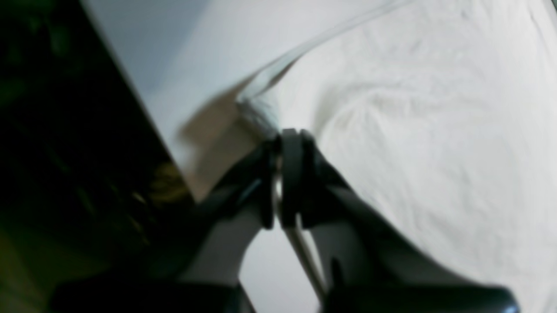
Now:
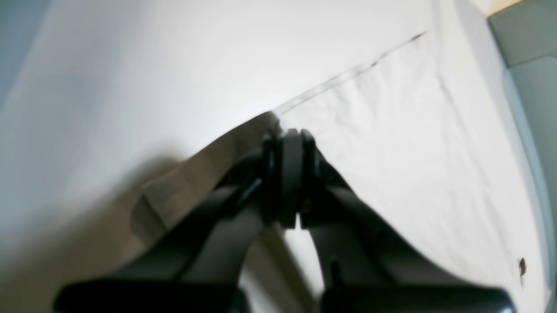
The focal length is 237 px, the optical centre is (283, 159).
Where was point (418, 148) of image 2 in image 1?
[523, 64]
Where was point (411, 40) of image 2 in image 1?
out of view
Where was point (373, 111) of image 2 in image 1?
[486, 20]
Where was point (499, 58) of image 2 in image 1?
out of view
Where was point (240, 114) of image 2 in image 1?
out of view
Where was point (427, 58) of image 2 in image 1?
out of view
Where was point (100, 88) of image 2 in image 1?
out of view
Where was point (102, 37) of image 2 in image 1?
out of view
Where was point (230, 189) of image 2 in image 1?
on the gripper
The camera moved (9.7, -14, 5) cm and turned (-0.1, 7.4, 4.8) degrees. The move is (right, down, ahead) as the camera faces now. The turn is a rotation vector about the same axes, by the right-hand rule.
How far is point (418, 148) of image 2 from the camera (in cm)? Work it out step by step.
Match in image 1: (523, 64)
Lens distortion: too large to triangulate
Depth by eye ≈ 30.3 cm
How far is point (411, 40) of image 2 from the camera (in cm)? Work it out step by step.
Match in image 1: out of view, so can't triangulate
Depth by eye ≈ 34.1 cm
